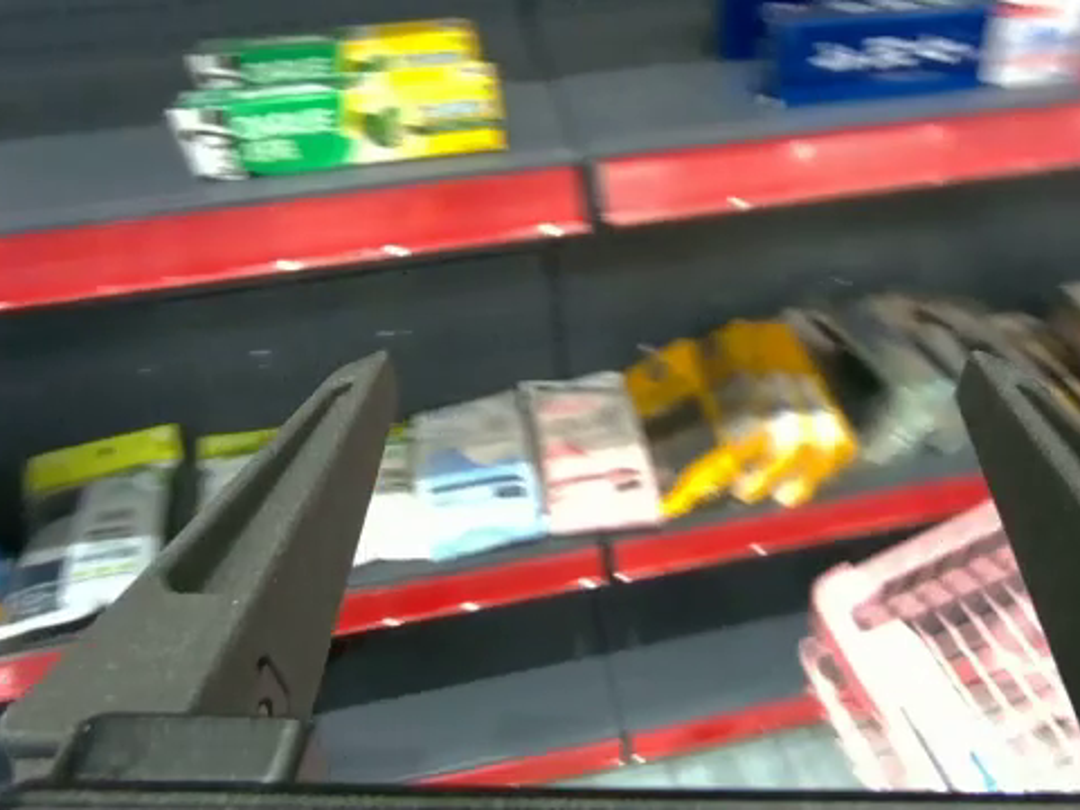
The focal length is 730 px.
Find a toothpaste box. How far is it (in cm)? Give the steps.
Pixel: (851, 48)
Opposite edges: (763, 51), (982, 51)
Apparent span = 982 - 763 = 219 px
Real span ≈ 15.9 cm
Depth = focal length × real span / apparent span = 730 × 15.9 / 219 = 53.0 cm
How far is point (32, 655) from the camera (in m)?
0.702
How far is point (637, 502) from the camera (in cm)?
76.7
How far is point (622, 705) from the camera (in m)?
1.069
